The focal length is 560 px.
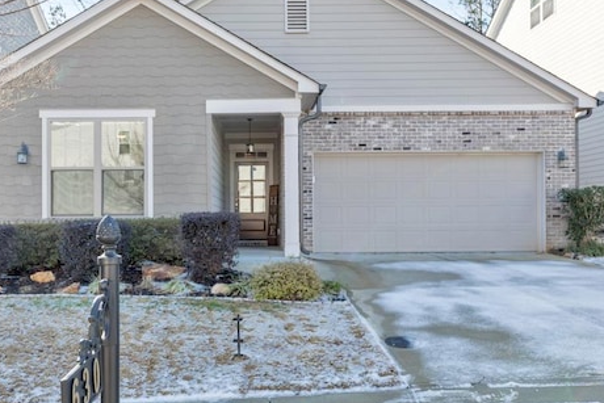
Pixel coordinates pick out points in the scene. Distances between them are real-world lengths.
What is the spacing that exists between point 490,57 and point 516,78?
2.26ft

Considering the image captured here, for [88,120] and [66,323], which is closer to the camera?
[66,323]

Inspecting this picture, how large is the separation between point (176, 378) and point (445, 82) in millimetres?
9194

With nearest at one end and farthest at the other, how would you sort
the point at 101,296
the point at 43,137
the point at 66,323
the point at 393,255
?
1. the point at 101,296
2. the point at 66,323
3. the point at 43,137
4. the point at 393,255

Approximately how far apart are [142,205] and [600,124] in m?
13.7

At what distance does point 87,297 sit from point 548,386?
5.27 metres

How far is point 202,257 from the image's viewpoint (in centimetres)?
777

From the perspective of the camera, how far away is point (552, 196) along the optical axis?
11830 millimetres

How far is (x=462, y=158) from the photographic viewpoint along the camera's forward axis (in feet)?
38.9

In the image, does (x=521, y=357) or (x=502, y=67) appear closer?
(x=521, y=357)

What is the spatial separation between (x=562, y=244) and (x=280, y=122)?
6226 millimetres

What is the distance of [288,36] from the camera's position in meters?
11.9

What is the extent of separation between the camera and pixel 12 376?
14.5 ft

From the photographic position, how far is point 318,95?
1007cm

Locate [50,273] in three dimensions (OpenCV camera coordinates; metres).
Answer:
(-3.67, 1.06, 7.98)

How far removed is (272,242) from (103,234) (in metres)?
11.6

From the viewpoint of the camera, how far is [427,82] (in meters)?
11.8

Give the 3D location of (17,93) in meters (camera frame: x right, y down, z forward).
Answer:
(-4.65, -1.76, 8.81)

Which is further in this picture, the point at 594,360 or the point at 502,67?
the point at 502,67

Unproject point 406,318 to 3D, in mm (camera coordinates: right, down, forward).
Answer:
(1128, 1271, 6281)

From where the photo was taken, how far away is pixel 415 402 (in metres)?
4.04

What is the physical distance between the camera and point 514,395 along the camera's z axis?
4.18m

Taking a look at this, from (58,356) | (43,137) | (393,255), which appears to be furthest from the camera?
(393,255)
